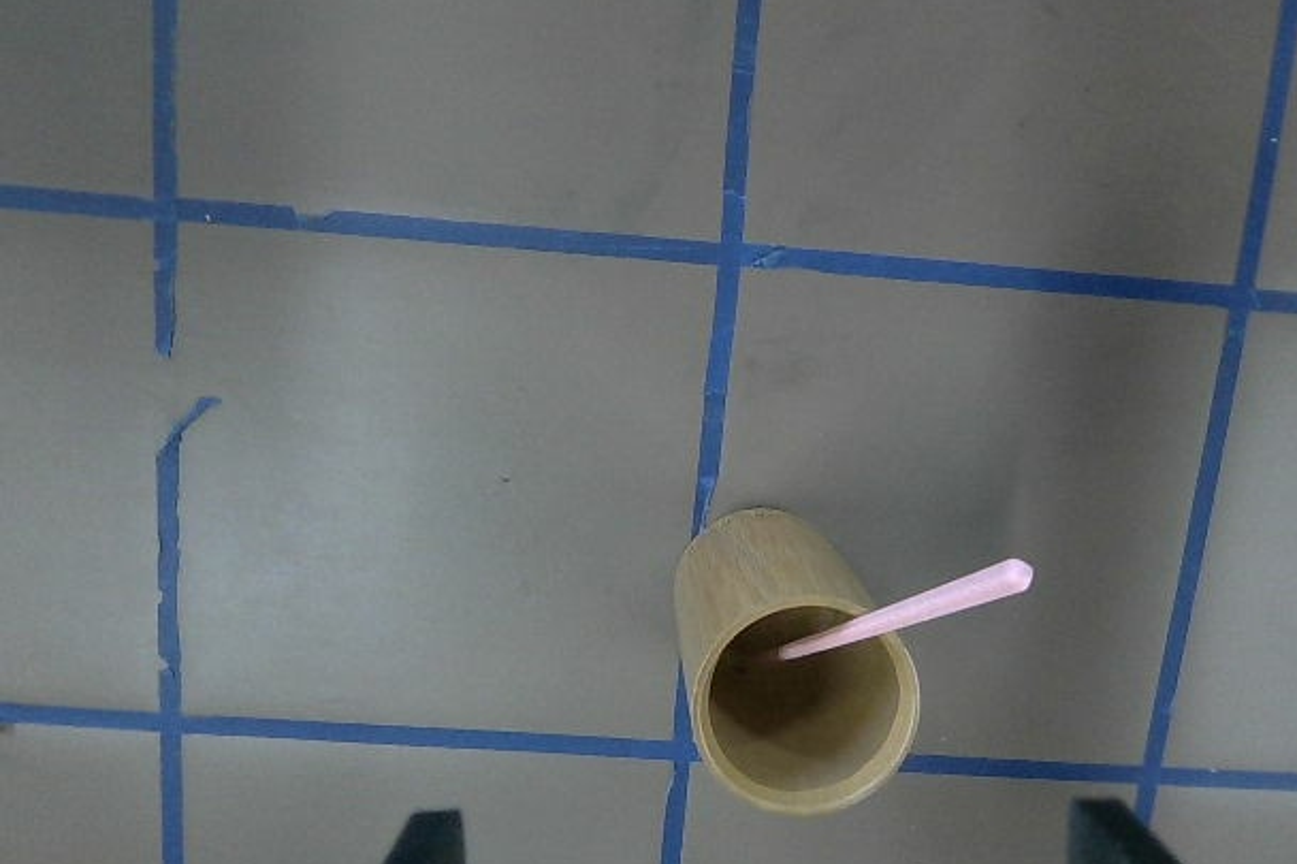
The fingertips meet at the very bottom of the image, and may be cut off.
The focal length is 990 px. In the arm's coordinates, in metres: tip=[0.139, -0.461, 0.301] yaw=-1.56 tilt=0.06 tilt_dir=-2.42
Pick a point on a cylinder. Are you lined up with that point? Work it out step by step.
Cylinder: pixel (803, 734)
Going straight down, the gripper lands at: (690, 504)
Gap right in the image ≈ 0.042 m
Gap up in the image ≈ -0.082 m
Image right, in the arm's axes = (cos(yaw), sin(yaw)) = (cos(-1.56), sin(-1.56)) = (0.011, -1.000)
Image up, in the arm's axes = (-sin(yaw), cos(yaw)) = (1.000, 0.011)
Move = gap right * image right + gap up * image up = 0.042 * (0.011, -1.000) + (-0.082) * (1.000, 0.011) = (-0.082, -0.043) m
New position = tip + move = (0.139, -0.461) + (-0.082, -0.043) = (0.057, -0.504) m
Length of the move = sqrt((-0.082)^2 + (-0.043)^2) = 0.093 m
Lined up (within 0.02 m)? 0.093 >= 0.02, so no
